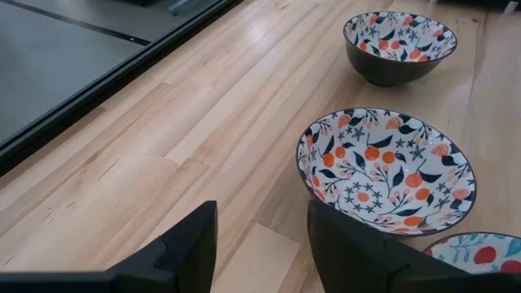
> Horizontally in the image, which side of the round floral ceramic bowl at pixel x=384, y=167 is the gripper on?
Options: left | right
left
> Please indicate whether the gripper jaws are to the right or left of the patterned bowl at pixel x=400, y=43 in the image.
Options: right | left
left
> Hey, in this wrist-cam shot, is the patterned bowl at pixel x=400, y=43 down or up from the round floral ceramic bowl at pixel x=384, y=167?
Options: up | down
up
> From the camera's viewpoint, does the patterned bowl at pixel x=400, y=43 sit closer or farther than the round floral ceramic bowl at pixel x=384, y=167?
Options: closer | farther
farther
